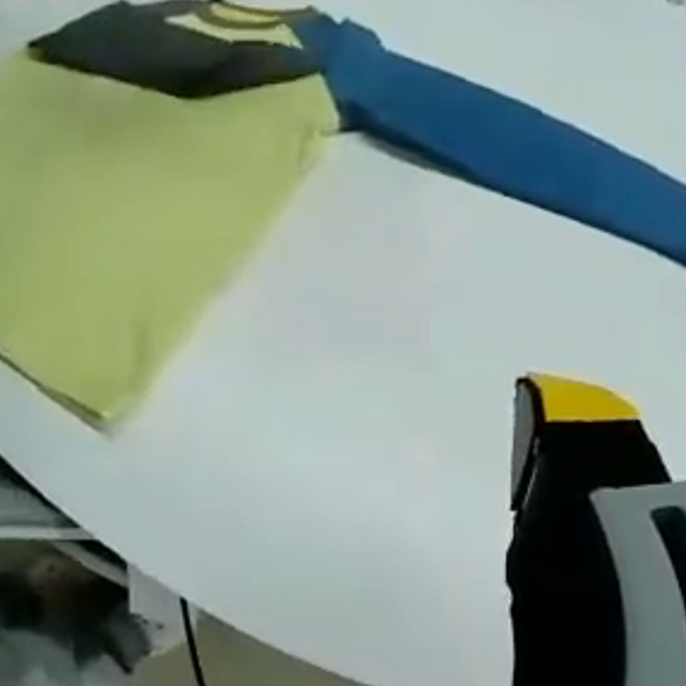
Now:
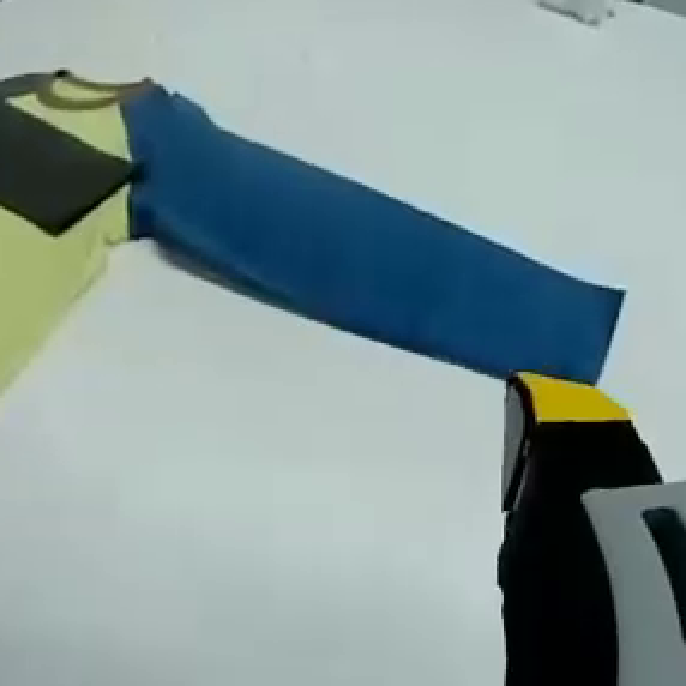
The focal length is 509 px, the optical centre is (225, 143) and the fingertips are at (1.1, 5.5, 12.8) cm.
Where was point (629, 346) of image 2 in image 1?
out of view
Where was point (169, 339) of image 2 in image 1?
[400, 212]
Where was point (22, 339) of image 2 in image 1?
[252, 217]
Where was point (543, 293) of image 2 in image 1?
[675, 198]
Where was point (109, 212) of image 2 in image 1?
[313, 110]
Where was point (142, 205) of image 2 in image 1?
[348, 103]
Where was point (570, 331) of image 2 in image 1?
out of view
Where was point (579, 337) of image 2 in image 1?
out of view
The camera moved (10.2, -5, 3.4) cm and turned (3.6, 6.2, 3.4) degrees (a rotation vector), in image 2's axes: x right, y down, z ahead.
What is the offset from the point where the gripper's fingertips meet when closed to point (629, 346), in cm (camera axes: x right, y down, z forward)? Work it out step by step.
In image 1: out of view, so can't triangulate
Depth by eye ~ 19.7 cm
Right of the camera ~ 22.2 cm
Down from the camera ~ 11.2 cm
From the fingertips = (right, down, depth) - fingertips = (22.2, 11.2, 19.7) - (1.1, 5.5, 12.8) = (21.1, 5.7, 6.9) cm
Between the fingers? no
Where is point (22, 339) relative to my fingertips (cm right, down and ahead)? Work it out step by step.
In image 1: (252, 217)
Lens distortion: too large to triangulate
Depth by eye ~ 25.0 cm
Right of the camera ~ -11.2 cm
Down from the camera ~ 10.8 cm
From the fingertips = (right, down, depth) - fingertips = (-11.2, 10.8, 25.0) - (1.1, 5.5, 12.8) = (-12.3, 5.3, 12.2) cm
Between the fingers? no
